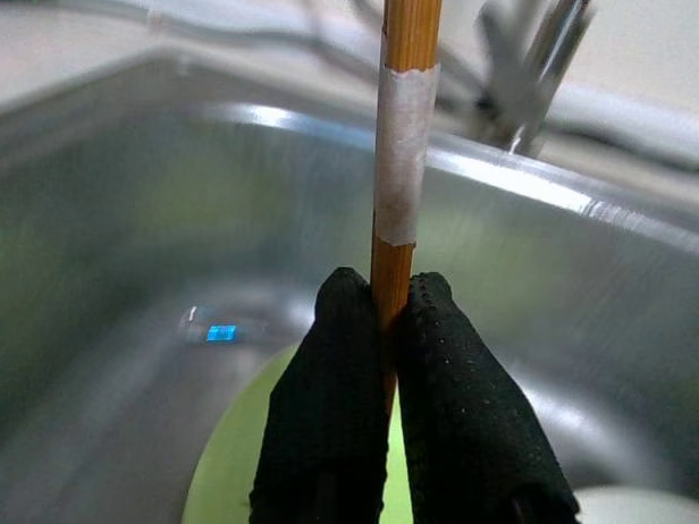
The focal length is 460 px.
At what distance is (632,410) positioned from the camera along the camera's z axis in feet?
1.088

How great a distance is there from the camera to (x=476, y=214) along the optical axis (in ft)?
0.996

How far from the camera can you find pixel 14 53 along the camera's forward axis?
28.2 cm

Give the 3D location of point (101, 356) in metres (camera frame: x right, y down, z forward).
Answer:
(-0.164, 0.062, 0.300)

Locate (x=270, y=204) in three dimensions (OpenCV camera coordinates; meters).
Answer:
(-0.056, -0.041, 0.323)

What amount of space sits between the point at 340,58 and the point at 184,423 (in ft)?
0.968

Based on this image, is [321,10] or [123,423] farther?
[321,10]

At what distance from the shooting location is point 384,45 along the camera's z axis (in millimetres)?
73

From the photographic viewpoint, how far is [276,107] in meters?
0.297

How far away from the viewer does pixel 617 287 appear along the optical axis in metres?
0.303

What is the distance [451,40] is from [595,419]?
0.307 meters

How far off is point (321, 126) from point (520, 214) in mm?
142

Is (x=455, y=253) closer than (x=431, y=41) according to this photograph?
No

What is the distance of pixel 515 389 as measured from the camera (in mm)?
67

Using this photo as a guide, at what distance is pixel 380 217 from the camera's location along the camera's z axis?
82 mm

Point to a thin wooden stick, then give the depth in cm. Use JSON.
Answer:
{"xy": [406, 137], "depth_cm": 7.7}

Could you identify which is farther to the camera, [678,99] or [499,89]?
[678,99]

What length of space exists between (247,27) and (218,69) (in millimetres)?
71
